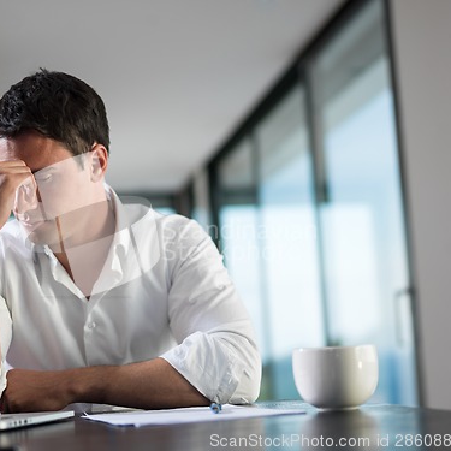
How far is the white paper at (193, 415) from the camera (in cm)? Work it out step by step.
Endpoints: (95, 421), (301, 409)
Real size ~ 27.2 cm
Size in the image = sqrt((301 - 95)**2 + (421 - 409)**2) = 206 px
Focal length ~ 830 px
Depth = focal length * real size / size in the image = 830 * 27.2 / 206 = 109.6 cm
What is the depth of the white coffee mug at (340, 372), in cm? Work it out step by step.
Endpoints: (293, 375), (378, 375)
Real size ~ 11.7 cm
Size in the image = 378 - 293 = 85 px
Depth = focal length * real size / size in the image = 830 * 11.7 / 85 = 114.2 cm
